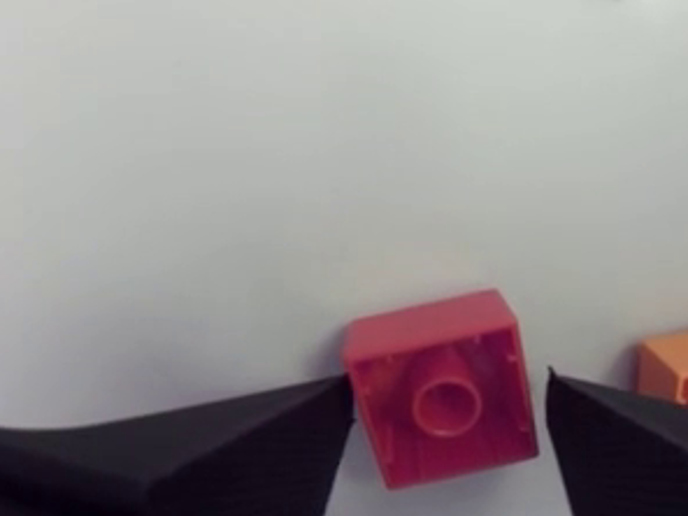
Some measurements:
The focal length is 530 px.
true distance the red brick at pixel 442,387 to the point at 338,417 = 2.2 cm
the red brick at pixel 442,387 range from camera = 9.9 cm
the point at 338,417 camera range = 10.2 cm
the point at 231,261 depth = 11.5 cm
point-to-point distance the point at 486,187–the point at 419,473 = 6.0 cm
